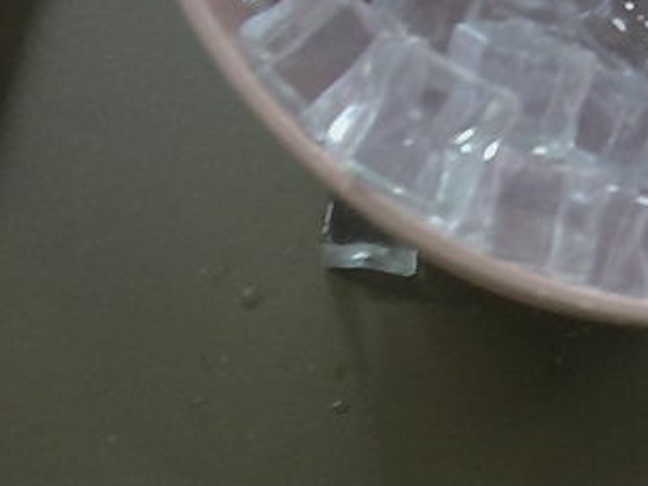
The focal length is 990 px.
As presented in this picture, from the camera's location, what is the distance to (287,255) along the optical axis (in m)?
0.26

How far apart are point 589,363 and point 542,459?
0.03 m

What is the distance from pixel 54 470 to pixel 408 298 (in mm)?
95

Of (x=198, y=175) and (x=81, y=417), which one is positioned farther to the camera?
(x=198, y=175)

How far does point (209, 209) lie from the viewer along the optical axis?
262 millimetres

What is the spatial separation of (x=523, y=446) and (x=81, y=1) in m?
0.17

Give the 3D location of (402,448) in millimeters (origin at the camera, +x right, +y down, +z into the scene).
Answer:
(19, 50, 238)

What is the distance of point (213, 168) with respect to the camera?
26.6cm

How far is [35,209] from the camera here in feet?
0.86

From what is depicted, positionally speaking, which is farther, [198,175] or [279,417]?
[198,175]

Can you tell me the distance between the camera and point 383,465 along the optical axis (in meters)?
0.24

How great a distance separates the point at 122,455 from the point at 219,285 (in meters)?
0.05

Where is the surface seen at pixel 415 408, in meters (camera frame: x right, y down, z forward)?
(0.022, 0.041, 0.241)

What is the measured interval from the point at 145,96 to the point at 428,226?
12.9cm

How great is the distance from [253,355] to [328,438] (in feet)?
0.09

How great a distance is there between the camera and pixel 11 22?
0.28 m

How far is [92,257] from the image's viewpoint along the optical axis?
0.26m

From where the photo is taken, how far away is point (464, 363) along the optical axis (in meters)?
0.24

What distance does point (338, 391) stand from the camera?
244 mm

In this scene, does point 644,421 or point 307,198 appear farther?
point 307,198

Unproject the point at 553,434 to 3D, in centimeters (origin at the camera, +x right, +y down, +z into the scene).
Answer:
(5.6, 4.7, 23.7)
